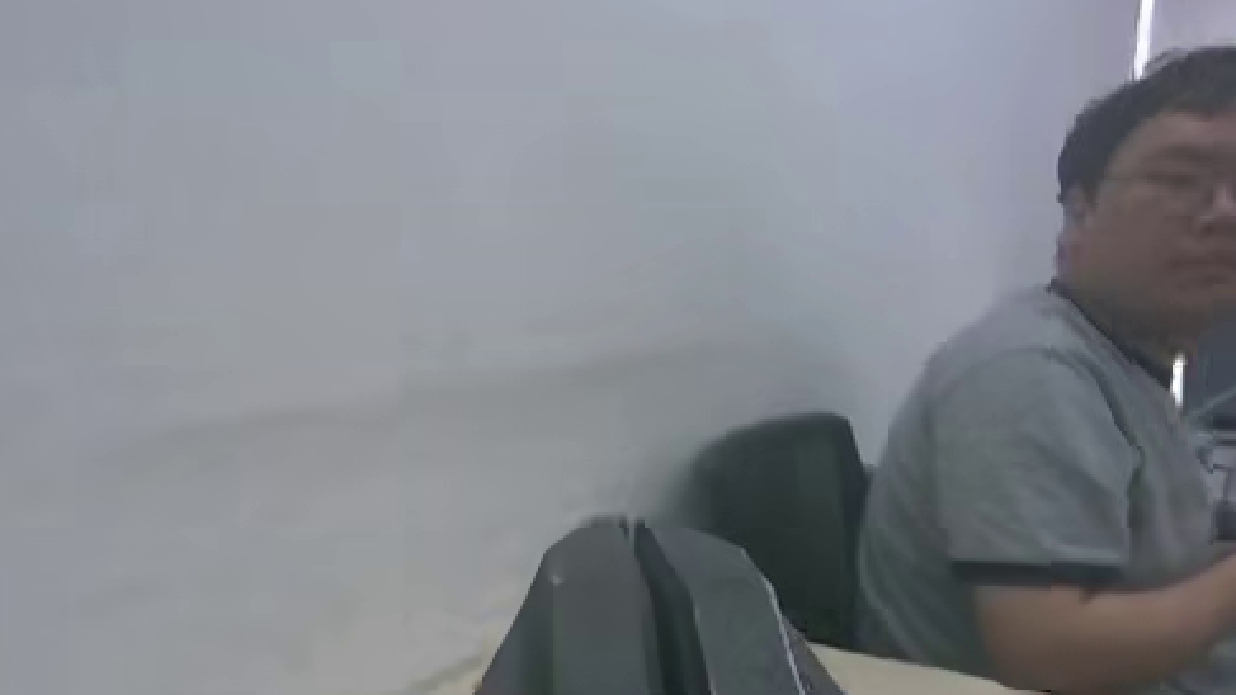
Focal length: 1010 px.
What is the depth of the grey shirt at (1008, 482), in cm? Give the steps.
Real size: about 32.0 cm
Opposite edges: (860, 557), (1171, 401)
Size in pixels = sqrt((1171 - 860)^2 + (557 - 401)^2) = 348 px
Depth = focal length * real size / size in pixels = 1010 * 32.0 / 348 = 92.9 cm
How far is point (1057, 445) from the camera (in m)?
0.867
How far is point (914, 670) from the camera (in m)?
0.829
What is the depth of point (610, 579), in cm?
8.2
